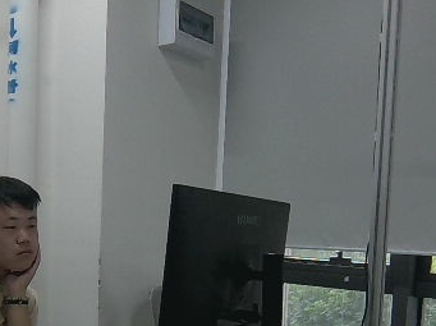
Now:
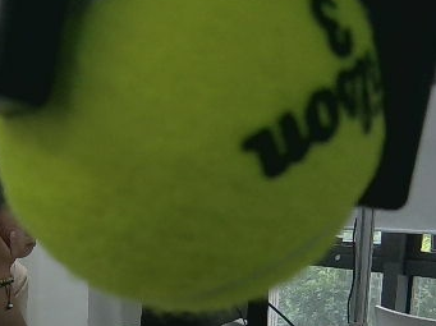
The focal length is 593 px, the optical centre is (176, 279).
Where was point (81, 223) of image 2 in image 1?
moved
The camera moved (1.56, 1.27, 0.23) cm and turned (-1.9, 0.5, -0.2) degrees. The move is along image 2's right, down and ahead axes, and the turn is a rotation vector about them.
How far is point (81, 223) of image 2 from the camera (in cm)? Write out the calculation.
Match in image 1: it moved, so can't triangulate
Estimated depth ≈ 9.7 cm
